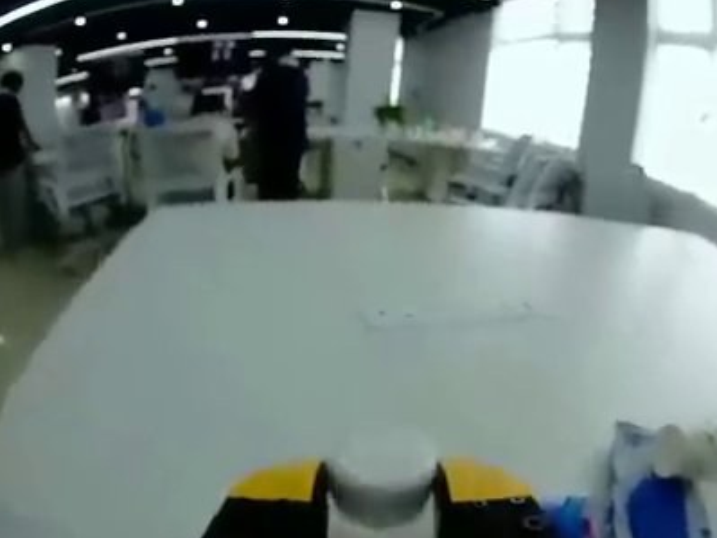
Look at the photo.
Q: From where this photo was taken, how far away is the spot at (354,107)?
[A] 731 centimetres
[B] 1026 centimetres
[C] 521 centimetres
[D] 1440 centimetres
A: [C]
Q: Find the distance between the spot at (606,364) and the camera.
[A] 91 centimetres
[B] 42 centimetres
A: [B]
Q: What's the distance to the spot at (459,38) from the camera position?
[A] 830 centimetres
[B] 448 centimetres
[C] 131 centimetres
[D] 242 centimetres
A: [B]
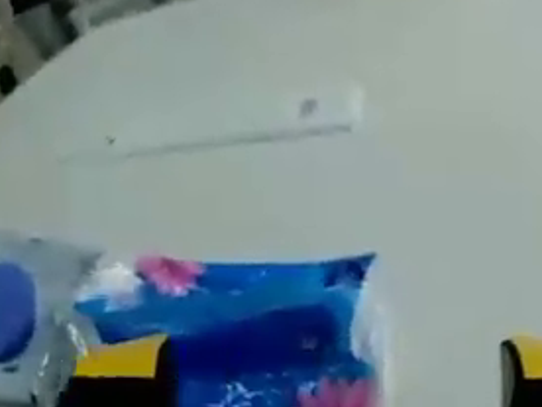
Q: From where this photo was taken, how far away is the spot at (199,109)?
[A] 38 centimetres
[B] 24 centimetres
A: [A]
Q: Find the distance between the spot at (273,240) and the camera.
[A] 46 centimetres
[B] 190 centimetres
[C] 22 centimetres
[D] 93 centimetres
A: [C]
Q: What's the distance to the spot at (4,65) from the camera position?
[A] 203 centimetres
[B] 372 centimetres
A: [B]
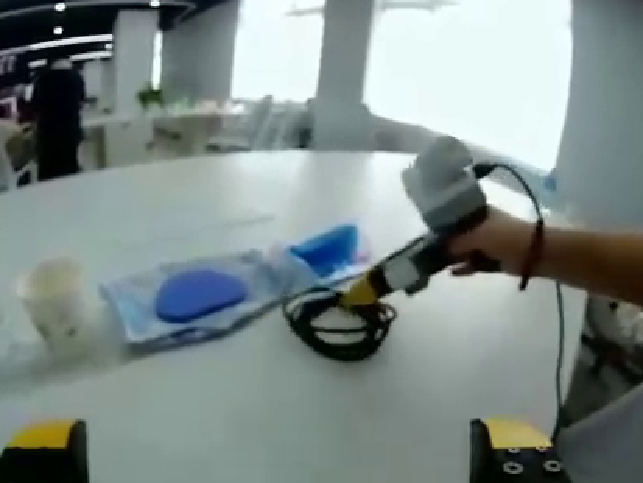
Q: From where this photo was taken, how far away is the spot at (354,130)?
[A] 105 centimetres
[B] 65 centimetres
[C] 171 centimetres
A: [C]
Q: Find the distance between the spot at (519,437) and the camera.
[A] 4 centimetres
[B] 2 centimetres
[C] 8 centimetres
[D] 1 centimetre
A: [C]
Q: What's the distance to the spot at (295,30) from the camera position?
[A] 324 centimetres
[B] 212 centimetres
A: [A]
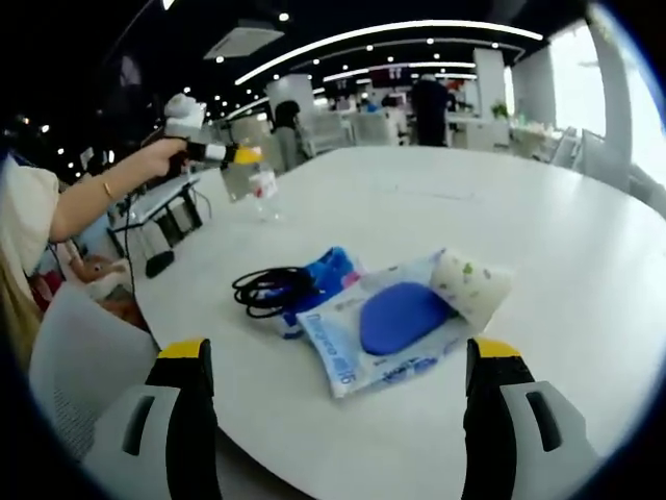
Q: From where this photo was taken, how far away is the spot at (370,336)?
[A] 6 centimetres
[B] 3 centimetres
[C] 21 centimetres
[D] 11 centimetres
A: [C]
Q: Find the distance between the spot at (494,379) and the camera.
[A] 1 centimetre
[B] 3 centimetres
[C] 6 centimetres
[D] 12 centimetres
A: [C]
Q: What's the distance to the spot at (365,143) from the camera position?
[A] 123 centimetres
[B] 240 centimetres
[C] 471 centimetres
A: [B]
